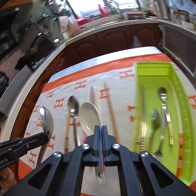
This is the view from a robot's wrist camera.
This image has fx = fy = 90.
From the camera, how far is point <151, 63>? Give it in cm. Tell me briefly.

About 22.2 cm from the camera.

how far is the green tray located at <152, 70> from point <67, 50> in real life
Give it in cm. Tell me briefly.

I get 97.7 cm.

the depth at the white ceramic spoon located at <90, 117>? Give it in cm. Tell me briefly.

Roughly 14.2 cm from the viewpoint.

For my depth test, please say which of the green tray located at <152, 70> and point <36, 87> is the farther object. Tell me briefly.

That's point <36, 87>.

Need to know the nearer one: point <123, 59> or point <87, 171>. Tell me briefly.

Should be point <87, 171>.

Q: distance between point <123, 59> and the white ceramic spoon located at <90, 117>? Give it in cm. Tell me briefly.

Best guess: 31.5 cm.

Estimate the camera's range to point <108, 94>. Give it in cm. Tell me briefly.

It's 26.5 cm away.

